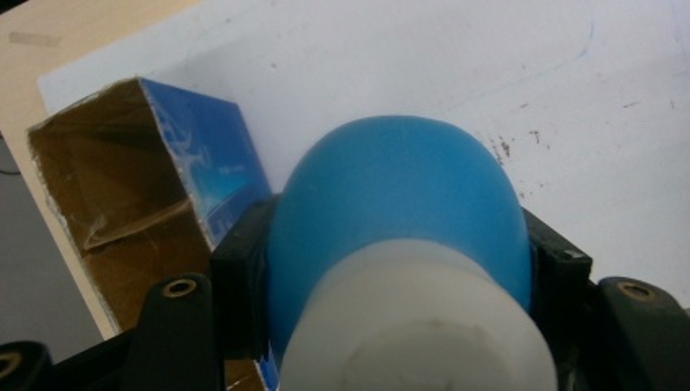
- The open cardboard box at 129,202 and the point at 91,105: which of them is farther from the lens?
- the open cardboard box at 129,202
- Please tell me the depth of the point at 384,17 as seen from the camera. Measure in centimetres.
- 37.0 centimetres
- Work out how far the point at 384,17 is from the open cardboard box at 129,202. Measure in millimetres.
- 310 millimetres
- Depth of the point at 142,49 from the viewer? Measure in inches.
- 15.6 inches
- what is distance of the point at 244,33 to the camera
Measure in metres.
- 0.383 metres
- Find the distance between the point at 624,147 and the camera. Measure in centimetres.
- 37.0 centimetres
